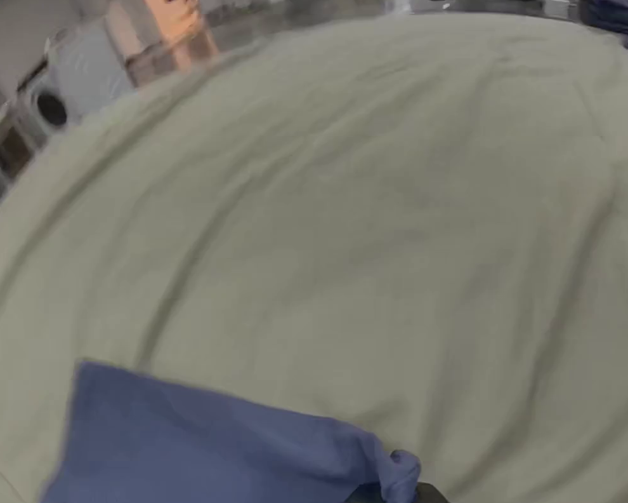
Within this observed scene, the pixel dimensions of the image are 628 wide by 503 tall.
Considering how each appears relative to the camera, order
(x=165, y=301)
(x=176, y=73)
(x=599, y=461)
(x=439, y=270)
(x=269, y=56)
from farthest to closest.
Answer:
(x=176, y=73), (x=269, y=56), (x=165, y=301), (x=439, y=270), (x=599, y=461)

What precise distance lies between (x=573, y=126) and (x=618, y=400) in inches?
8.44

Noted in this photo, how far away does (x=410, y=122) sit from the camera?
0.875ft

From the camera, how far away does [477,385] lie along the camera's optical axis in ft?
0.392

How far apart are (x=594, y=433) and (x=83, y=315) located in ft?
1.033

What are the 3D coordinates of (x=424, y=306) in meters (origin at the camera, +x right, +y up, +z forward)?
(0.048, -0.023, 0.151)

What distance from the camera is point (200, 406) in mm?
148

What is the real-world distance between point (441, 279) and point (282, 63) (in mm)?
448

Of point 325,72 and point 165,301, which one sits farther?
point 325,72

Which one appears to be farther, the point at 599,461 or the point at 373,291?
the point at 373,291

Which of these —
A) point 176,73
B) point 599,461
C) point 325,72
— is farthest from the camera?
point 176,73

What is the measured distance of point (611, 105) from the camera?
0.235 meters

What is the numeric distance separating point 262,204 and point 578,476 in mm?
229

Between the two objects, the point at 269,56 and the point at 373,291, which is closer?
the point at 373,291

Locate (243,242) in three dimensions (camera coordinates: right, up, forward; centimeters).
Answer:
(-4.3, 0.7, 22.2)

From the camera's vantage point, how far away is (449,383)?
124 mm

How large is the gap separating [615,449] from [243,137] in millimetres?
349

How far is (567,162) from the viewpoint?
0.630ft

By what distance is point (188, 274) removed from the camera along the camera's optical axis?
221 mm

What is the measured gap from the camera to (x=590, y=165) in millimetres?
185

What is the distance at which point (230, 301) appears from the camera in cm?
19.2

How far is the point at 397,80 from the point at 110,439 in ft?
1.204

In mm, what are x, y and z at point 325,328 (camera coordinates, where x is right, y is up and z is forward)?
(5, -34, 161)
